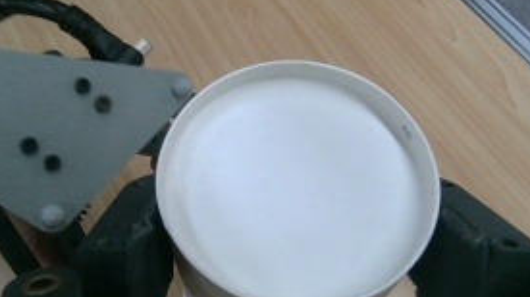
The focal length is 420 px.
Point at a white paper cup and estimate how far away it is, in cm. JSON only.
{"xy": [299, 189], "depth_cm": 7.9}
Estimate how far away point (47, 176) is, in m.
0.121
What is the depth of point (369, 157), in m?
0.082
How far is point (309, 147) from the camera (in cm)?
8.2
